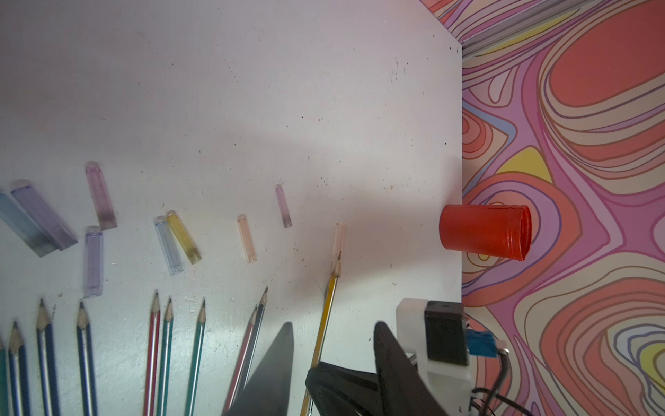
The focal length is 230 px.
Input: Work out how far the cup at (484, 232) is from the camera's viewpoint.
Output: 47.7 cm or so.
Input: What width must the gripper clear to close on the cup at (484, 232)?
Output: Best guess: 9.8 cm.
